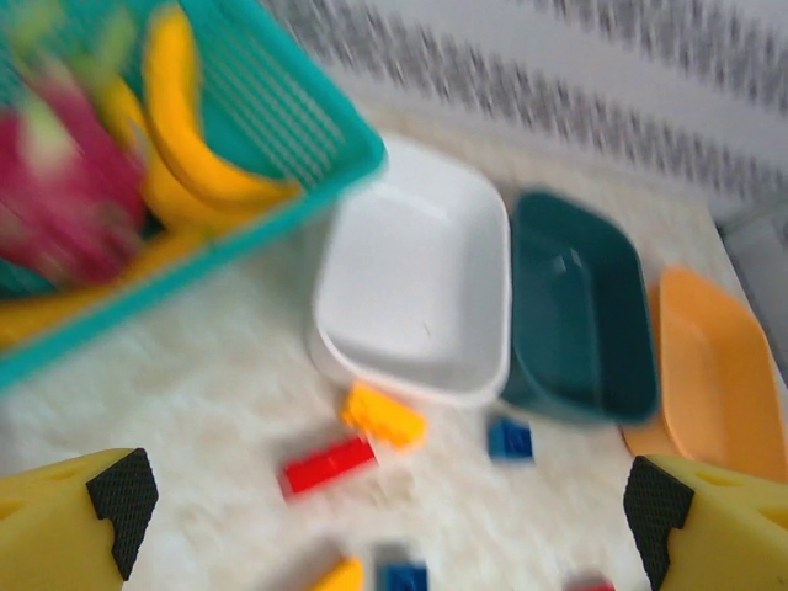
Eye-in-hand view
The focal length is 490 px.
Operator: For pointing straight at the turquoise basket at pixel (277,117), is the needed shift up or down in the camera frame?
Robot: In the picture, up.
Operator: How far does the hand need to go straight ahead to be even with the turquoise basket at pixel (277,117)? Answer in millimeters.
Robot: 381 mm.
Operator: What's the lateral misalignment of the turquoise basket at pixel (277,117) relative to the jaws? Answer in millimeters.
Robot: From here, 99 mm left.
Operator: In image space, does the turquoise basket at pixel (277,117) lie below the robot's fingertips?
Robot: No.
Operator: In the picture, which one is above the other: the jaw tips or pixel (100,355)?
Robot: In the picture, pixel (100,355) is above the jaw tips.
